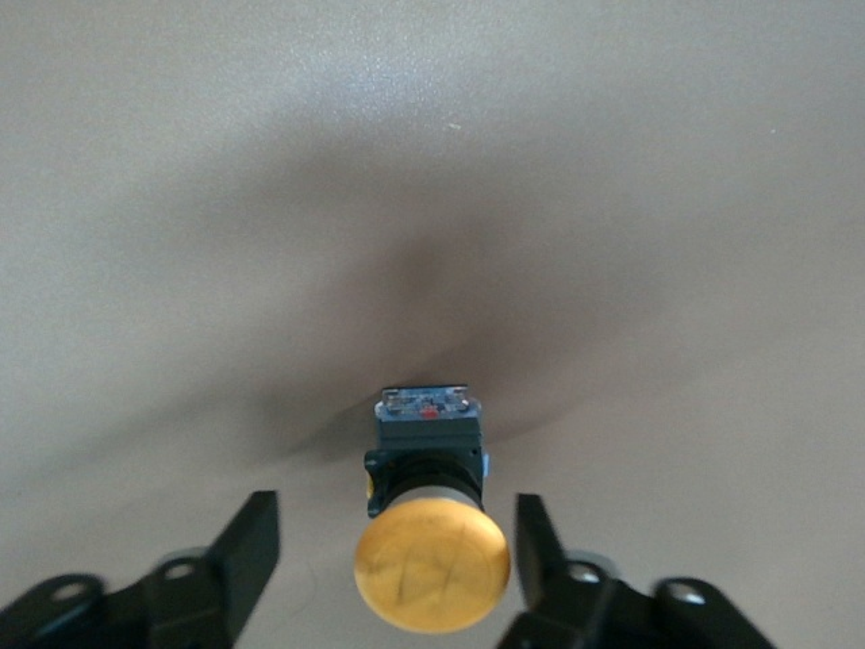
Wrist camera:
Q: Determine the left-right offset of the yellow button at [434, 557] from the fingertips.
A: Right by 0.4 inches
